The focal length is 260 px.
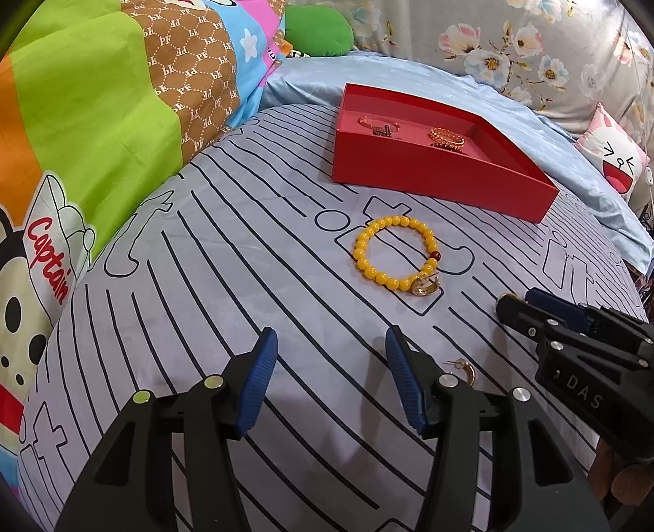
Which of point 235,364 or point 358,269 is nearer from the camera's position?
point 235,364

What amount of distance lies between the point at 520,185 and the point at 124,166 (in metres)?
0.37

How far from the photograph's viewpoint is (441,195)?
0.22m

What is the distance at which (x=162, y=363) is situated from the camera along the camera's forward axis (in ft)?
0.36

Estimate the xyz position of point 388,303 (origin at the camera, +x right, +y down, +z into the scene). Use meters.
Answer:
(0.036, 0.022, 0.146)

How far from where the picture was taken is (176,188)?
7.84 inches

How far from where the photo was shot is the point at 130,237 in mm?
158

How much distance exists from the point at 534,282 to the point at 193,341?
247 mm

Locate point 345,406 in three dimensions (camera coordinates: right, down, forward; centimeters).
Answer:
(0.9, 6.5, 10.8)

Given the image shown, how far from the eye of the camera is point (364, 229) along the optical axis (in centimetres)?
17.7

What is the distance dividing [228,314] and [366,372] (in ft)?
0.26

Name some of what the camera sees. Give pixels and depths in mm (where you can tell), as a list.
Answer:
- cartoon quilt (98,137)
- small gold earring (425,287): 154 mm
- yellow bead bracelet (395,253)

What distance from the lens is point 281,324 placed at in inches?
5.21

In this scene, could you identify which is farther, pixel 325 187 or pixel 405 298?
pixel 325 187

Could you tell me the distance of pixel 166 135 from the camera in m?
0.20

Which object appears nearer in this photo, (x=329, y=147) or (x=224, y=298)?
(x=224, y=298)

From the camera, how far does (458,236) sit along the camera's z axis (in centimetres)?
18.9

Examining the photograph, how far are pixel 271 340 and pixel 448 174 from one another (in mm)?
193
